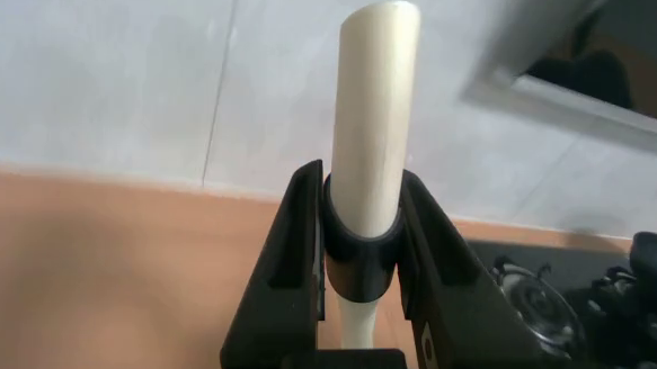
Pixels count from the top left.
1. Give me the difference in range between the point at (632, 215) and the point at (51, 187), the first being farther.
52.8 centimetres
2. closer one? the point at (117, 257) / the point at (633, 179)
The point at (117, 257)
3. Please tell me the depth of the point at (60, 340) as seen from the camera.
40.5 centimetres
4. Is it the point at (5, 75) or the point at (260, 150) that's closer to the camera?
The point at (5, 75)
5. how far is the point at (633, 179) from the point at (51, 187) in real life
131.4 centimetres
